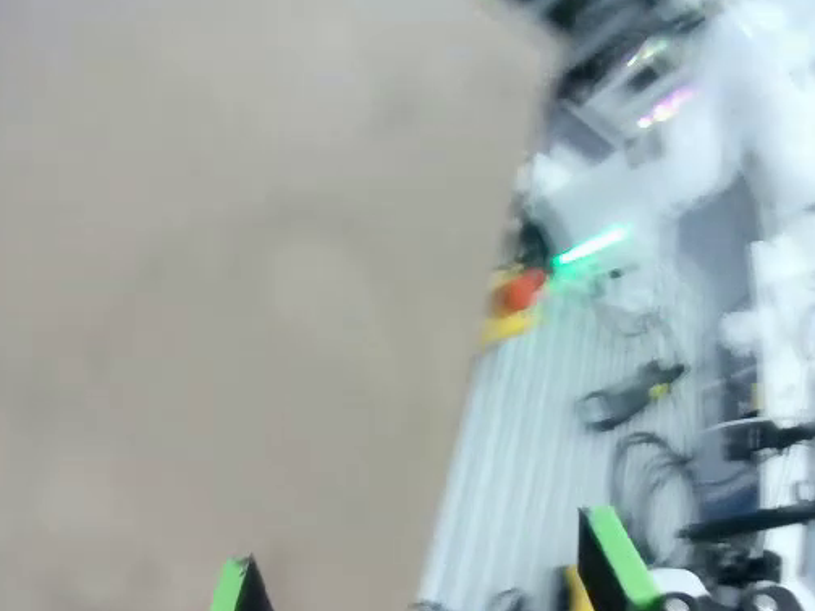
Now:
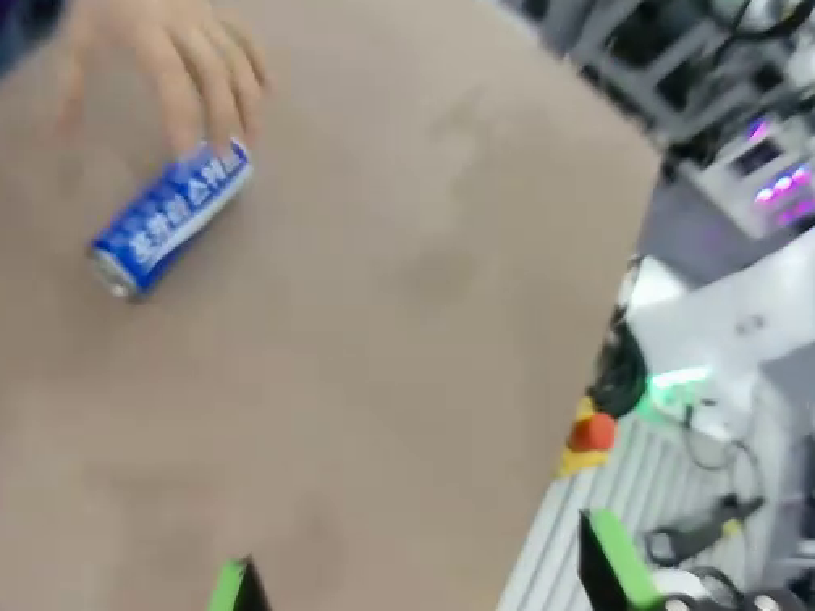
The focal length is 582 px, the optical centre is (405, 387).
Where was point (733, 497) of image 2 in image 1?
[655, 363]
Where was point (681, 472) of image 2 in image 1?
[600, 345]
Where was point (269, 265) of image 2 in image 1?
[186, 150]
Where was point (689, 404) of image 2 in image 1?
[597, 279]
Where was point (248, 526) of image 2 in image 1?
[195, 384]
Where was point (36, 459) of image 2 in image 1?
out of view
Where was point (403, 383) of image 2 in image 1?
[326, 244]
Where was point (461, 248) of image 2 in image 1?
[362, 130]
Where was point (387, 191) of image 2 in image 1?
[287, 86]
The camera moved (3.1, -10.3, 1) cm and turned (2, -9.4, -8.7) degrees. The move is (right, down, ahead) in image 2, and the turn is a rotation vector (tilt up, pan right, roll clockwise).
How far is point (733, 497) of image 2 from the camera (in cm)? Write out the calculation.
In image 1: (655, 363)
Lens distortion: too large to triangulate
Depth by eye ≈ 77.5 cm
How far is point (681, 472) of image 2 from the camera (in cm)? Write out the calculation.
In image 1: (600, 345)
Lens distortion: too large to triangulate
Depth by eye ≈ 74.7 cm
